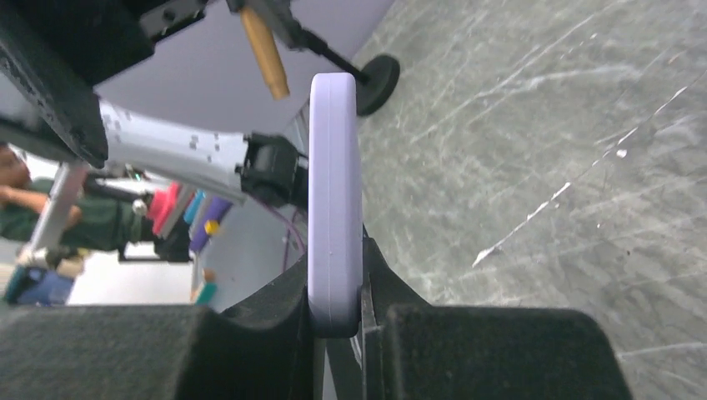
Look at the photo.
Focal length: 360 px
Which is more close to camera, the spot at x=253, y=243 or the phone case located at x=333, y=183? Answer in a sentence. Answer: The spot at x=253, y=243 and the phone case located at x=333, y=183 differ in depth, and the closer of them is the phone case located at x=333, y=183.
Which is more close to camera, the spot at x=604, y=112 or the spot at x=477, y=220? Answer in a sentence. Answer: The spot at x=604, y=112 and the spot at x=477, y=220 differ in depth, and the closer of them is the spot at x=604, y=112.
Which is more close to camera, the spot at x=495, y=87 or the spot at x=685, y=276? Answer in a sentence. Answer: The spot at x=495, y=87 and the spot at x=685, y=276 differ in depth, and the closer of them is the spot at x=685, y=276.
